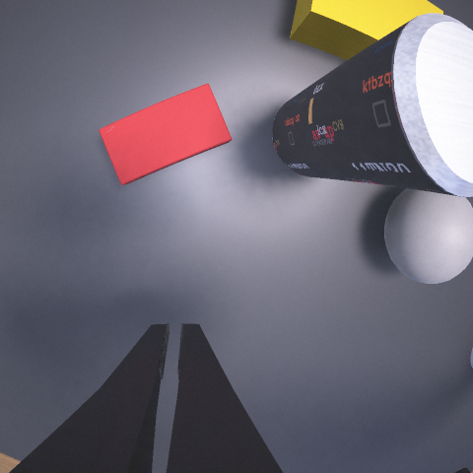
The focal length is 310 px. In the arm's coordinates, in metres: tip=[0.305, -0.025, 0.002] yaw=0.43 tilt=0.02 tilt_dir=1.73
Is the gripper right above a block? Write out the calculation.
Block: at (165, 134)
Where the gripper would land: (183, 265)
Offset right in the image ≈ -0.006 m
Offset up in the image ≈ 0.080 m
Image right, in the arm's axes = (cos(yaw), sin(yaw)) = (cos(0.43), sin(0.43)) = (0.909, 0.417)
Image up, in the arm's axes = (-sin(yaw), cos(yaw)) = (-0.417, 0.909)
Move = offset right · image right + offset up · image up = -0.006 · (0.909, 0.417) + 0.080 · (-0.417, 0.909) = (-0.039, 0.070) m
New position = tip + move = (0.305, -0.025) + (-0.039, 0.070) = (0.266, 0.045) m
Length of the move = √((-0.039)² + 0.070²) = 0.080 m
Lined up (within 0.02 m)? 0.080 ≥ 0.02, so no
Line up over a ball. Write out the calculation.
Ball: at (431, 235)
Where the gripper would land: (183, 265)
Offset right in the image ≈ 0.139 m
Offset up in the image ≈ 0.029 m
Image right, in the arm's axes = (cos(yaw), sin(yaw)) = (cos(0.43), sin(0.43)) = (0.909, 0.417)
Image up, in the arm's axes = (-sin(yaw), cos(yaw)) = (-0.417, 0.909)
Move = offset right · image right + offset up · image up = 0.139 · (0.909, 0.417) + 0.029 · (-0.417, 0.909) = (0.114, 0.084) m
New position = tip + move = (0.305, -0.025) + (0.114, 0.084) = (0.419, 0.059) m
Length of the move = √(0.114² + 0.084²) = 0.142 m
Lined up to begin with (within 0.02 m)? 0.142 ≥ 0.02, so no
